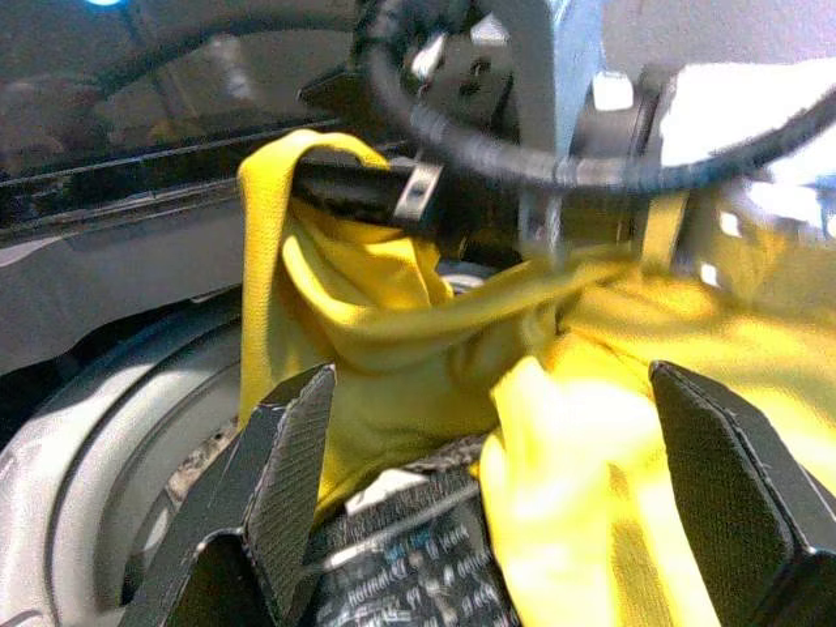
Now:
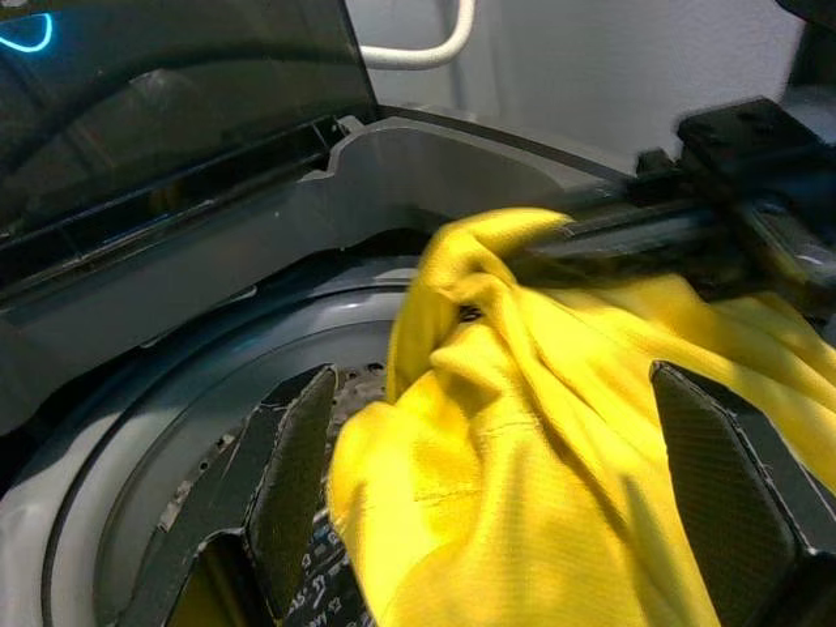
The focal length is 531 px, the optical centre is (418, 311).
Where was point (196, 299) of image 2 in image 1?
hidden
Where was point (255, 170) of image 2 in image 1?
hidden
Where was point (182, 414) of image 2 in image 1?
[208, 381]
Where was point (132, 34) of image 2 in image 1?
out of view
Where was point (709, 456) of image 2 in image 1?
on the gripper
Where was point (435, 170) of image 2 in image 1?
hidden
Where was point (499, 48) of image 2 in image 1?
hidden
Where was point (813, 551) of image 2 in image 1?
on the gripper
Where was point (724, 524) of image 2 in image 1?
on the gripper
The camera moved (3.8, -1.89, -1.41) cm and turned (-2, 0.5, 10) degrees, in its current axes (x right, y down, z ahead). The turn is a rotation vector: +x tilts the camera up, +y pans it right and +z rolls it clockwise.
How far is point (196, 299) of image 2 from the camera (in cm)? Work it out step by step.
In image 1: hidden, so can't triangulate
Depth by eye ~ 40.0 cm
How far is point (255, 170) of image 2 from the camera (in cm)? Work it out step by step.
In image 1: hidden, so can't triangulate
Depth by eye ~ 40.2 cm
